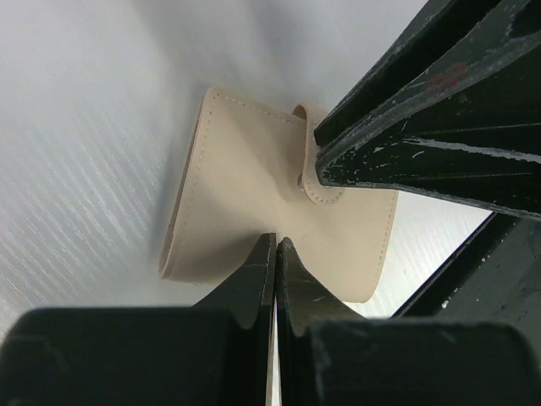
Distance of the card holder located at x=245, y=195 from the lens?

about 14.3 cm

Compute the depth of the spot at x=466, y=97 in camera coordinates.

about 9.4 cm

Answer this for the image: the spot at x=442, y=105 closer to the camera than the spot at x=363, y=191?

yes

